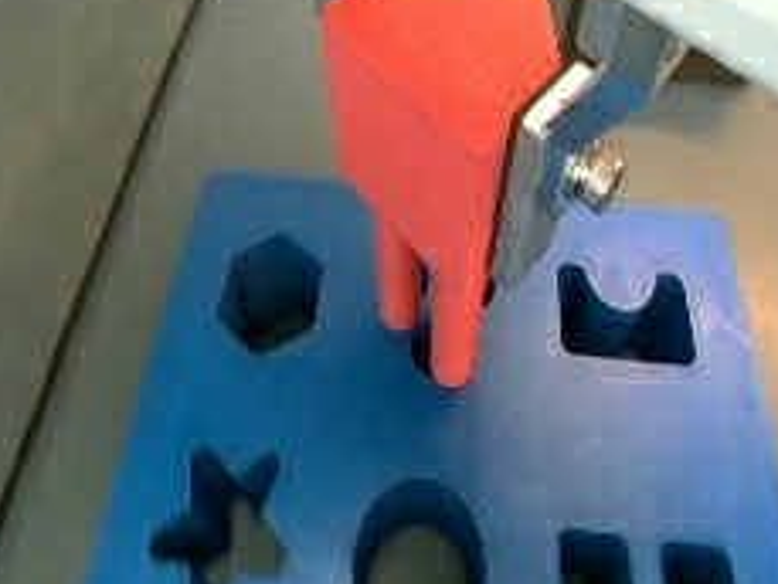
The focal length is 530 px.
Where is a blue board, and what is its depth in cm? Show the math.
Location: (609, 446)
Opposite edges: (130, 443), (772, 443)
Size in the image = 772 − 130 = 642 px
True size ≈ 22.7 cm
Depth = focal length × true size ÷ size in the image = 530 × 22.7 ÷ 642 = 18.7 cm
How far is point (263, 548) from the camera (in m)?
0.221
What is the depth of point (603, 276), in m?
0.214
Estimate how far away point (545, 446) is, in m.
0.186
